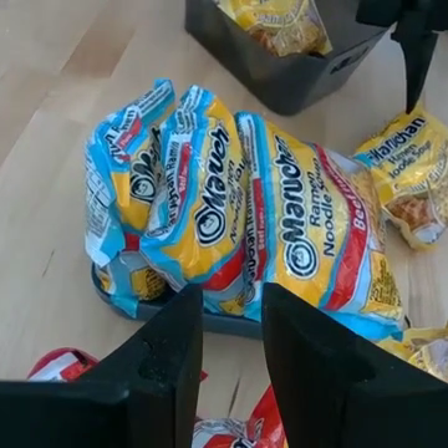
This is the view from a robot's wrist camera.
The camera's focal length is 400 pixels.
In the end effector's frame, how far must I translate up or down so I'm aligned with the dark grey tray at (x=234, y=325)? down: 100 mm
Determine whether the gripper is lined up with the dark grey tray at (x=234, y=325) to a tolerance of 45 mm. no
